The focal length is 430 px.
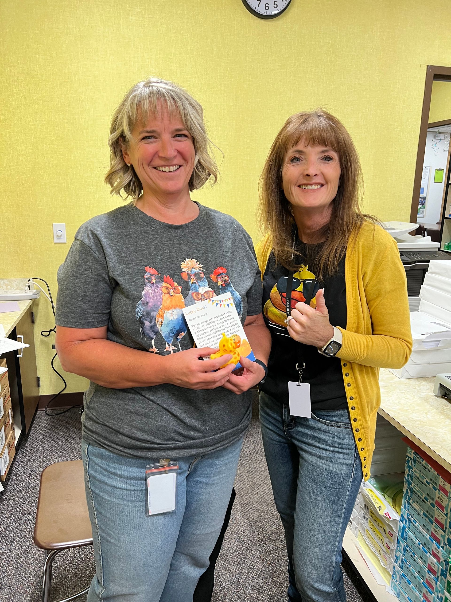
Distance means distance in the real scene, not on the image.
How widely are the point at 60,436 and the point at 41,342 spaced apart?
685mm

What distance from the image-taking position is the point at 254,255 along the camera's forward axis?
1138 mm

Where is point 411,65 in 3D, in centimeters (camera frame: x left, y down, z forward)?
(-134, -169, 310)

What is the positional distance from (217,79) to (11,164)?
1.45 metres

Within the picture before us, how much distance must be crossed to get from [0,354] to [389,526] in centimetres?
188

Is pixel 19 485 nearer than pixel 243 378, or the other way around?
pixel 243 378

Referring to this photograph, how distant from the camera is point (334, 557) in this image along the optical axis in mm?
1160

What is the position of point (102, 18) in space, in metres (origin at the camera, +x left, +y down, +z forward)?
(0.75, -1.73, 2.64)

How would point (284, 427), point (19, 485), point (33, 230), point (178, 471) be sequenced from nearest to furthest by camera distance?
point (178, 471), point (284, 427), point (19, 485), point (33, 230)

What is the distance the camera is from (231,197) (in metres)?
3.11

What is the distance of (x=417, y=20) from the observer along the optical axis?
3.04 metres

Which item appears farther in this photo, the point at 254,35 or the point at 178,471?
the point at 254,35

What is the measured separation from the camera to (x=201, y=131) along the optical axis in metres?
1.02

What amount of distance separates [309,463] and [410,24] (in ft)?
10.6

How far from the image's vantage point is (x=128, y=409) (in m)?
0.93

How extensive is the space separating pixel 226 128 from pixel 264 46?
0.58 meters

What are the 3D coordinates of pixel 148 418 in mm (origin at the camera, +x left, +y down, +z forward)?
(165, 252, 930)

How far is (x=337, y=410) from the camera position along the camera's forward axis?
1.15 m

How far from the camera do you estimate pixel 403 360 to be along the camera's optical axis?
1151 millimetres

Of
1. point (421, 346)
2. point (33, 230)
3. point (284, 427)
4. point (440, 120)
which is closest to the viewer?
point (284, 427)

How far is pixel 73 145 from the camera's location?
2775 mm

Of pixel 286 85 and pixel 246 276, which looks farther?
pixel 286 85

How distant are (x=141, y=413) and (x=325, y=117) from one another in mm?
885
